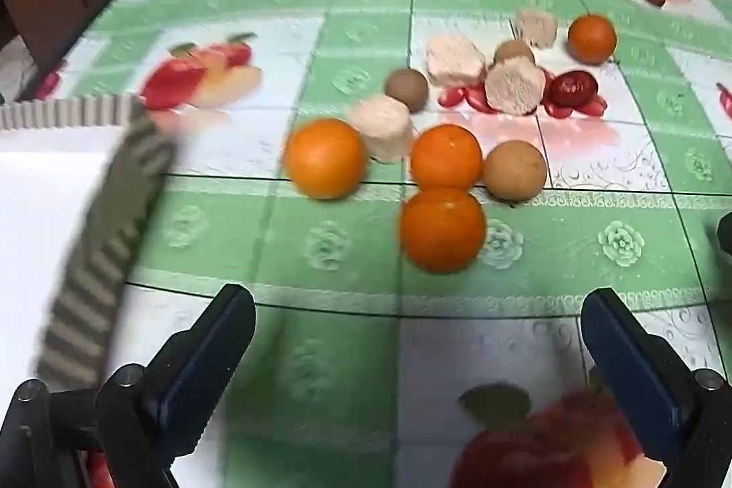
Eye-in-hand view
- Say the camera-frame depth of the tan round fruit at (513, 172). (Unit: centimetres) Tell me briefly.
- Somewhere near 16.3 cm.
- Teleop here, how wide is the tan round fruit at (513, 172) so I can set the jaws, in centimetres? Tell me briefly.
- Maybe 2.7 cm.
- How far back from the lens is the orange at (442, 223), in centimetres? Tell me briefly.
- 14.1 cm, roughly.
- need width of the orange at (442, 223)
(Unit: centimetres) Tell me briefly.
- Around 3.1 cm, I'd say.
